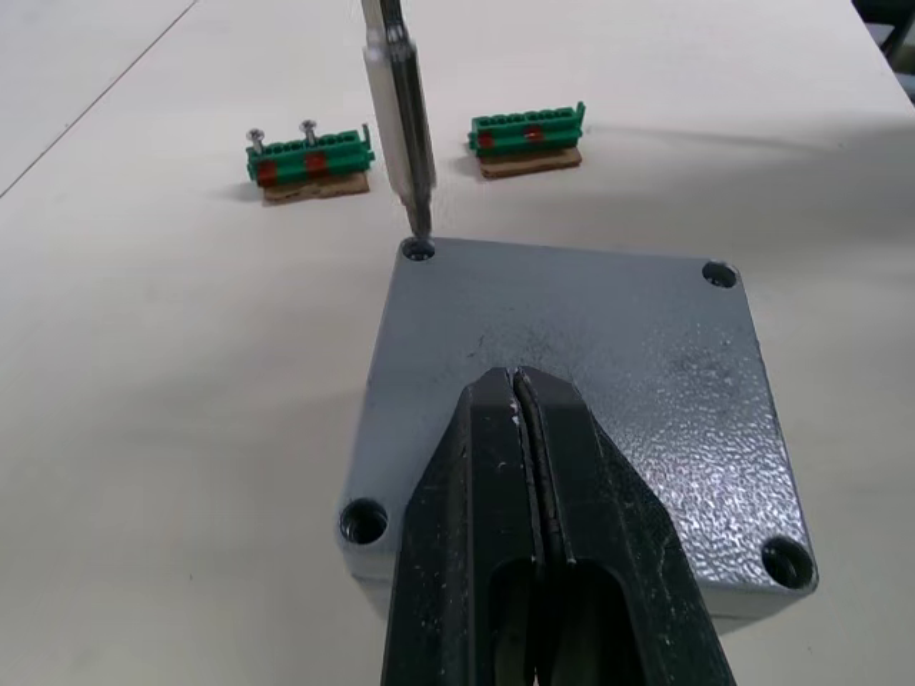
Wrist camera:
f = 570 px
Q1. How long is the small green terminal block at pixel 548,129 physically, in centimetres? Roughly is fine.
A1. 5cm

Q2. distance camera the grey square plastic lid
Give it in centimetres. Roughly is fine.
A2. 11cm

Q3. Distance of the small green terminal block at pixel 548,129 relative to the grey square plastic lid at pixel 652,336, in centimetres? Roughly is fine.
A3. 14cm

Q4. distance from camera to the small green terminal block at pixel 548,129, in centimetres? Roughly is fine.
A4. 23cm

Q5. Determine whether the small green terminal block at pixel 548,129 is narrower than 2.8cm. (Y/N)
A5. Y

